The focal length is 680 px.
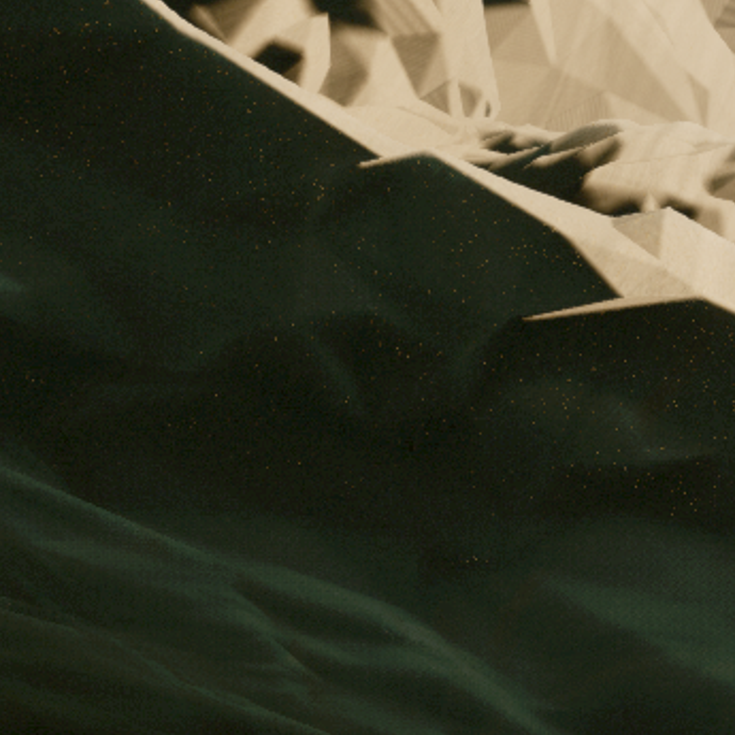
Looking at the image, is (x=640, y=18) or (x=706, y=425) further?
(x=640, y=18)

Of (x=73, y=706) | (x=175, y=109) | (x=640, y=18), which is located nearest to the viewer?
(x=175, y=109)

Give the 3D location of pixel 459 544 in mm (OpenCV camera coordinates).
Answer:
(509, 924, 3616)

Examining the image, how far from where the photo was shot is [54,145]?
2.72 meters

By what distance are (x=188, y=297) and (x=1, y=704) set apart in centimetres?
921

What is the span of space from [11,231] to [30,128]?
667mm

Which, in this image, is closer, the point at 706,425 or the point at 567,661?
the point at 706,425

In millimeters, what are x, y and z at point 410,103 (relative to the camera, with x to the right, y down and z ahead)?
(680, -3907, 9885)

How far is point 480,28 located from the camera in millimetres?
10456

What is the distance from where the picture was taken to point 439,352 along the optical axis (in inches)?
126

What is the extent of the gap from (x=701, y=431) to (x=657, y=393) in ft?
1.05

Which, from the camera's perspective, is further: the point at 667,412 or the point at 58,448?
the point at 58,448

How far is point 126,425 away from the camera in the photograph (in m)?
3.29

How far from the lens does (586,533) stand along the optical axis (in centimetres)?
335

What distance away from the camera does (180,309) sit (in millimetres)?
3477

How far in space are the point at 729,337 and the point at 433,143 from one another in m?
7.75

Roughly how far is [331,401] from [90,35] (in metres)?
1.82

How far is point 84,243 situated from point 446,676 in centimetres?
451

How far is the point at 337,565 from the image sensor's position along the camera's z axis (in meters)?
3.92

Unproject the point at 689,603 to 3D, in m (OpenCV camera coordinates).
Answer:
(1.95, 1.42, 3.90)

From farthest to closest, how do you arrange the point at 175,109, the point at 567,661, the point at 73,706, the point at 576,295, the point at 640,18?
1. the point at 640,18
2. the point at 73,706
3. the point at 567,661
4. the point at 576,295
5. the point at 175,109

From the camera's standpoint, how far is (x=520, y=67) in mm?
13903

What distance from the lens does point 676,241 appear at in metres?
3.03
